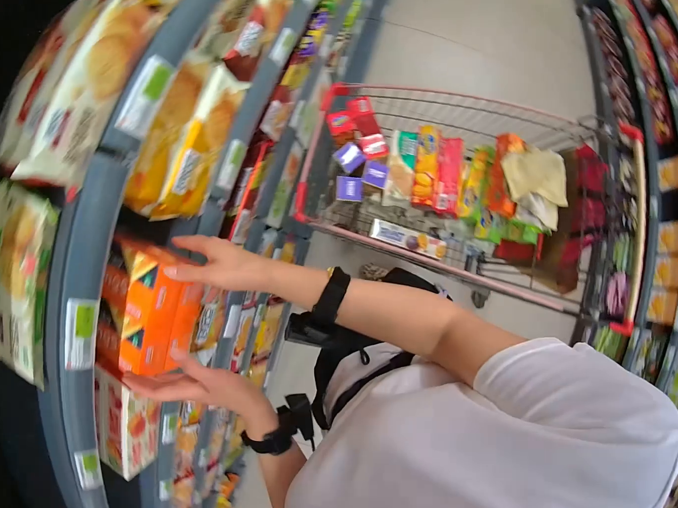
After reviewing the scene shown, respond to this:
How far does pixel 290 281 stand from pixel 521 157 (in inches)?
22.98

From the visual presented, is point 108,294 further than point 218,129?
No

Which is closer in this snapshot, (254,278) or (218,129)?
(254,278)

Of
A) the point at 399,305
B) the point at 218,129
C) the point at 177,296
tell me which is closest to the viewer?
the point at 399,305

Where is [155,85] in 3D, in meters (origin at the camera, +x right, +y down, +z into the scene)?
(-0.184, -0.167, 0.233)

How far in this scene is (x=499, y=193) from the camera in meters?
0.64

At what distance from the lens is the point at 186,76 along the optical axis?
1.090 ft

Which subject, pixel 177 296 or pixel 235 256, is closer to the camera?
pixel 235 256

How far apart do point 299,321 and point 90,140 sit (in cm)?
29.3

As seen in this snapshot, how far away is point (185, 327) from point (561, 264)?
2.663ft

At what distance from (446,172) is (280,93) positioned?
1.513ft

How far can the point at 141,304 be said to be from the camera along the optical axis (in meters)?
0.32

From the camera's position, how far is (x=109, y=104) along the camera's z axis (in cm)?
19.5

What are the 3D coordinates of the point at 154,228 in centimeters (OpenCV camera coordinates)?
(-31.0, -4.0, 44.9)

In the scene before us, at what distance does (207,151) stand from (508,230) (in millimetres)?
700

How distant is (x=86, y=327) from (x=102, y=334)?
131 millimetres

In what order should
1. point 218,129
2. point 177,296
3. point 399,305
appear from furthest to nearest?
point 218,129
point 177,296
point 399,305

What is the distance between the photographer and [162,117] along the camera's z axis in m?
0.32

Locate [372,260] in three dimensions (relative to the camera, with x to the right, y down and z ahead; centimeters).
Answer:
(13.7, 2.8, 124.9)

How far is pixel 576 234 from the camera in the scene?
585mm

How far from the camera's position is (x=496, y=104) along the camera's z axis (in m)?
0.57

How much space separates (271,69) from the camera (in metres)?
0.47

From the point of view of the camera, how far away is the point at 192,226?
457 mm
